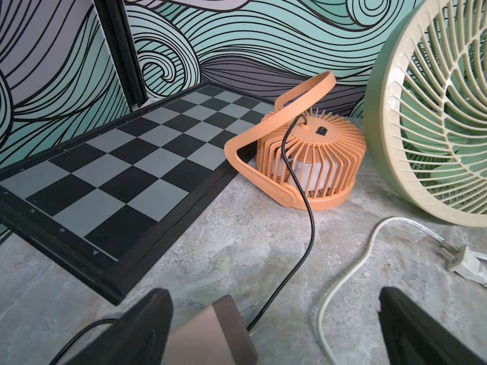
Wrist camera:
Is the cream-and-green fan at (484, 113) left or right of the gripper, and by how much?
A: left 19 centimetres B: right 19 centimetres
B
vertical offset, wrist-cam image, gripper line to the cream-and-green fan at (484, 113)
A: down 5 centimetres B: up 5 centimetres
B
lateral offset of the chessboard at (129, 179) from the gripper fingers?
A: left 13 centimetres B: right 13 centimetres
A
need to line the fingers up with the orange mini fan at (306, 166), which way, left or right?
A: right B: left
A
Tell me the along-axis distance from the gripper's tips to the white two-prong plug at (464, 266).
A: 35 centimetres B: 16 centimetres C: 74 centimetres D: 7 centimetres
D
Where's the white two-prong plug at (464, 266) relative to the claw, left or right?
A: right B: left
A
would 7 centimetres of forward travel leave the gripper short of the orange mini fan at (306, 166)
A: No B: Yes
B
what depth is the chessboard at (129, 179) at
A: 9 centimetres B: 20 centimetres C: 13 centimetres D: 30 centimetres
B
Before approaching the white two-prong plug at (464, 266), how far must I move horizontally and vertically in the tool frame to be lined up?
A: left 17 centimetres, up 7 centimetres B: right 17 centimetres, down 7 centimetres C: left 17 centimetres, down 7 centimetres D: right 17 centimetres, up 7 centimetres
B
